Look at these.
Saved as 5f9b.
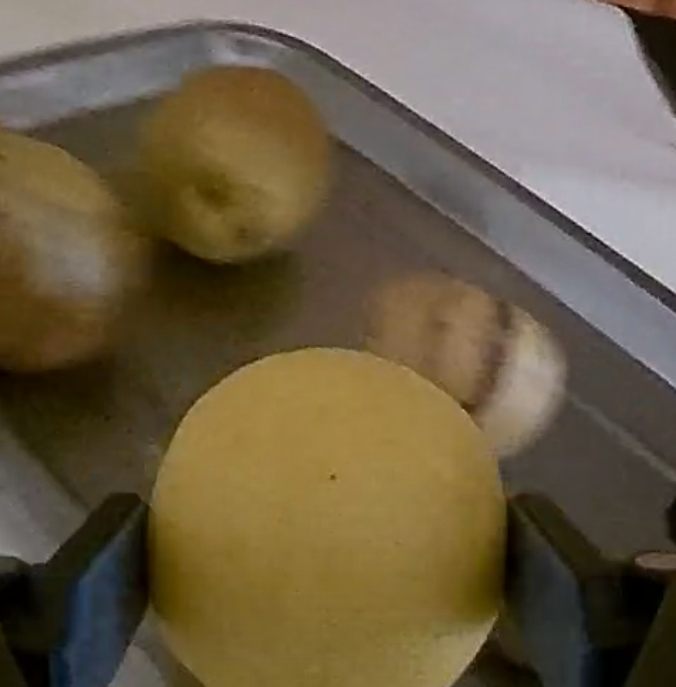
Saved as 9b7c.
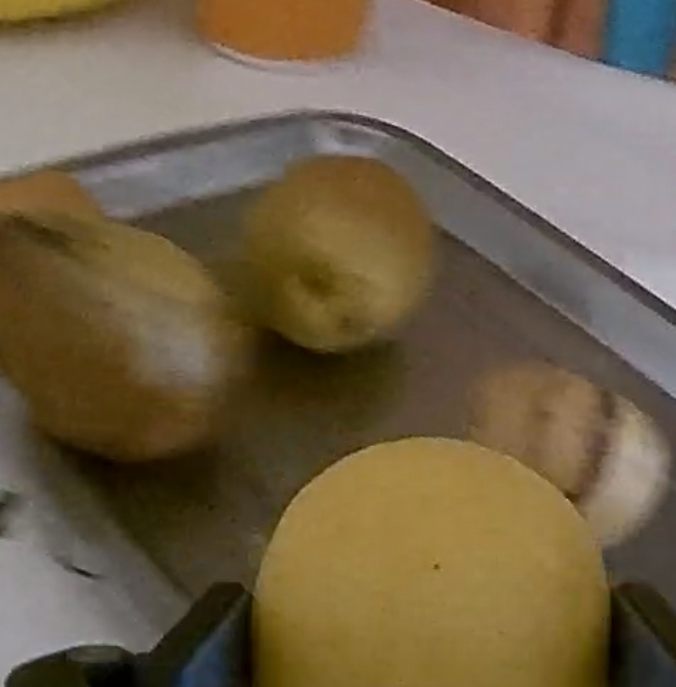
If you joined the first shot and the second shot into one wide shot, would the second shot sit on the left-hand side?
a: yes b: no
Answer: a
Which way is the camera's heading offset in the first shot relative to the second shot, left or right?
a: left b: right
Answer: b
